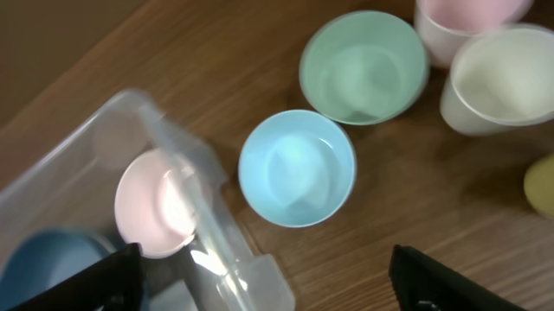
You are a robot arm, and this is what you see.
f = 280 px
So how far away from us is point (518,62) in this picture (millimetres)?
around 228 millimetres
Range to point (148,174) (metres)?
around 0.353 metres
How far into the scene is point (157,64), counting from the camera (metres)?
around 0.421 metres
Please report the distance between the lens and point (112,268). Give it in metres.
around 0.075 metres
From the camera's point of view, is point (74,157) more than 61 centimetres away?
no
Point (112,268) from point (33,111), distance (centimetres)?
around 56.8 centimetres
